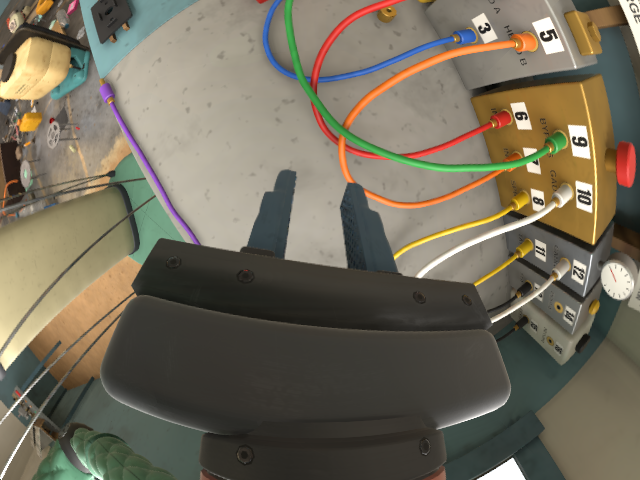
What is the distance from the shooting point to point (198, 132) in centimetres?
22.0

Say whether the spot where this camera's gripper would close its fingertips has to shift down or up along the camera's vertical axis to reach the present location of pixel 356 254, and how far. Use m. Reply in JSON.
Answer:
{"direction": "down", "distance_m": 0.038}

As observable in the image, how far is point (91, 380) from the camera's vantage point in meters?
1.305

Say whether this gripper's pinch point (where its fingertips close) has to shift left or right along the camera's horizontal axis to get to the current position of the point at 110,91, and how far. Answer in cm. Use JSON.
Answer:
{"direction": "left", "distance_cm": 25.4}

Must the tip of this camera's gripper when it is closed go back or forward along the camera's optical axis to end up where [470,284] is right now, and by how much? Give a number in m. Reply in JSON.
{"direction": "back", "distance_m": 0.072}

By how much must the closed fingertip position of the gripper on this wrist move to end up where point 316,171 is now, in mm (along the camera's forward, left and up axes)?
(100, 3, 41)

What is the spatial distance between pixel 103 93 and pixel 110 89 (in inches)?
0.40

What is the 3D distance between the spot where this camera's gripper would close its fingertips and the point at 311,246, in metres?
0.135

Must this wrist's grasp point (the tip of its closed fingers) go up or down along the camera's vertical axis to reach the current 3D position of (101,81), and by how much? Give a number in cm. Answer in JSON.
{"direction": "up", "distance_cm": 16.7}

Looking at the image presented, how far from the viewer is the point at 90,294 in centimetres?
106.2

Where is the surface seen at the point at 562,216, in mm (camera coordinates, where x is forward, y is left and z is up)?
(170, -270, 26)

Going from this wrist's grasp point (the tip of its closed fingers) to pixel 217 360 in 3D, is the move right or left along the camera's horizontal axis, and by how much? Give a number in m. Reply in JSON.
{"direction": "left", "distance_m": 0.020}

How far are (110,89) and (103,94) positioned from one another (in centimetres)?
1.1

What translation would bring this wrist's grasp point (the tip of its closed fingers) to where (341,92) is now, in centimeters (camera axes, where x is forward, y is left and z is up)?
(7.2, -2.3, 12.5)

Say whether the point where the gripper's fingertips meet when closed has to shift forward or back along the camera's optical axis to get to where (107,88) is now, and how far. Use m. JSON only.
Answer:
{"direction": "forward", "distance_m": 0.019}

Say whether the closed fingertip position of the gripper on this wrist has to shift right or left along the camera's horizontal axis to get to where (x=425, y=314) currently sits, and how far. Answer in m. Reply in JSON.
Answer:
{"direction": "right", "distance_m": 0.031}

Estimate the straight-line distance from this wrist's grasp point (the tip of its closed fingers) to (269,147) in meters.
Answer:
0.120

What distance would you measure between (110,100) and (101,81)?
0.039m

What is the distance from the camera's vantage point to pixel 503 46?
0.101 m

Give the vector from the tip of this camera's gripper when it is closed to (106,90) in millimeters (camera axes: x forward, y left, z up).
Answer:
(18, 258, 149)
